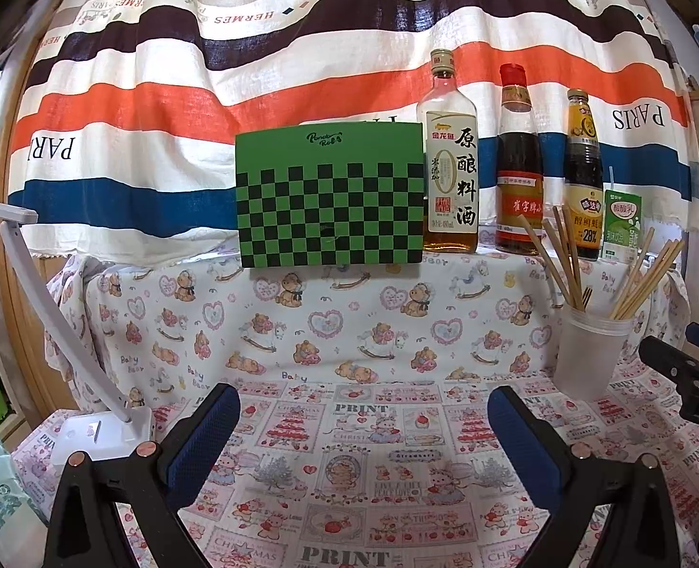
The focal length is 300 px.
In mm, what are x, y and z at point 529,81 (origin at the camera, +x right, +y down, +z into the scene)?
(249, -295, 285)

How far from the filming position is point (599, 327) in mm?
215

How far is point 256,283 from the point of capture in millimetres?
297

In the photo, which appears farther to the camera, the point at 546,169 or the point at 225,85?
the point at 546,169

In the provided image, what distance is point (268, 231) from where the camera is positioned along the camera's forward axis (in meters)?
0.263

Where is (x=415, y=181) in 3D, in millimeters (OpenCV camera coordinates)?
(58, -92, 246)

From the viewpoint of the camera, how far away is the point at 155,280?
30.3cm

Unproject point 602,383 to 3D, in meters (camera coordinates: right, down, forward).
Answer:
(0.286, 0.109, 0.226)

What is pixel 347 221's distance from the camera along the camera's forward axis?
0.849ft

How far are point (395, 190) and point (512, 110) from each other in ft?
0.706

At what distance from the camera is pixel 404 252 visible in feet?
0.873

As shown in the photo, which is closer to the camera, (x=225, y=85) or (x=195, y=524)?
(x=195, y=524)

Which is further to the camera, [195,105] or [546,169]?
[546,169]

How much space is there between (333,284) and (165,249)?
0.724 ft

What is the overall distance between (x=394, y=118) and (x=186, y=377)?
445mm

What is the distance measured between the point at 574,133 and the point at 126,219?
583mm

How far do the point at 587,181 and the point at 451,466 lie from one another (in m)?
0.369

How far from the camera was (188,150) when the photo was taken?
0.287 m

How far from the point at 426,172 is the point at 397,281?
12.9 cm

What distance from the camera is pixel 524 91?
263mm

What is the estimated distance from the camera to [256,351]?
1.043 feet

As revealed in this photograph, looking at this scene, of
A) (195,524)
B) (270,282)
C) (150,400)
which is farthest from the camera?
(150,400)

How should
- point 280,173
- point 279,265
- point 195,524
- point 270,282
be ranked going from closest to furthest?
point 195,524 < point 280,173 < point 279,265 < point 270,282
